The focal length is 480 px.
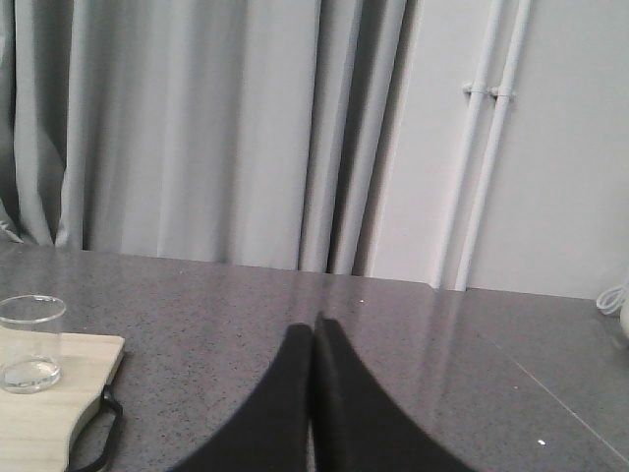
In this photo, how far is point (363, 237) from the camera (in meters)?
0.867

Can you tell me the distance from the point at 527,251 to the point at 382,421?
2.981 feet

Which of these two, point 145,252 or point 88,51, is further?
point 145,252

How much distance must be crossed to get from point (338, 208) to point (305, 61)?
0.252 metres

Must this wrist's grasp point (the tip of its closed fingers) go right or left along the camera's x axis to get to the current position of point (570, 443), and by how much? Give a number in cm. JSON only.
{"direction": "right", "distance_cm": 23.3}

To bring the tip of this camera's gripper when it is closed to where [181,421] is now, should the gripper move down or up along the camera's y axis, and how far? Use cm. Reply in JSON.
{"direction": "down", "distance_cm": 12.7}

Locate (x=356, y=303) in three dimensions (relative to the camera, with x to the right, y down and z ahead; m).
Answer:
(0.057, 0.117, 0.720)

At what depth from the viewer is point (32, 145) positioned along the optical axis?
70.7 centimetres

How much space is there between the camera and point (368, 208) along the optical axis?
85.7cm

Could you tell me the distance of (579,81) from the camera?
0.835 metres

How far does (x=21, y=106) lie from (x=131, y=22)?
20.3cm

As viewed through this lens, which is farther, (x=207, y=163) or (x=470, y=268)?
(x=470, y=268)

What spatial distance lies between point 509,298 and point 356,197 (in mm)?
334

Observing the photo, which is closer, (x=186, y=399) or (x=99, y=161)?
(x=186, y=399)

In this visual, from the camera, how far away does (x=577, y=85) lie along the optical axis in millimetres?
836

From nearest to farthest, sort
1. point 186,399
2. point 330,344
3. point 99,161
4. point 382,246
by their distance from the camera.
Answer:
1. point 330,344
2. point 186,399
3. point 99,161
4. point 382,246

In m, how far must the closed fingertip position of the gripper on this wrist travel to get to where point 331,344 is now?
0.020

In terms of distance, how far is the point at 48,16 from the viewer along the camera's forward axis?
69.5 centimetres

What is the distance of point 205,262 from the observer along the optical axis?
802 millimetres

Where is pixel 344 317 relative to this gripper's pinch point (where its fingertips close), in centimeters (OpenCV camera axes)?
(3.6, 9.4, 54.5)

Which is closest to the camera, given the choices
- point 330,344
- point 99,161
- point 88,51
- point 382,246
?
point 330,344

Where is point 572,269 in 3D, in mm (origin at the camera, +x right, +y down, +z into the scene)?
(483, 85, 921)

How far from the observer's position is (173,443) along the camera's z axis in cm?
36.5

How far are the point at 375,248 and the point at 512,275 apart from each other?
0.895 feet

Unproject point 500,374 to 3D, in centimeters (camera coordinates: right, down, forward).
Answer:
(21.4, 17.4, 56.7)

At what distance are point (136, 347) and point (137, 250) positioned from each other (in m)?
0.339

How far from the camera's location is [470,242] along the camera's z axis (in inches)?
33.72
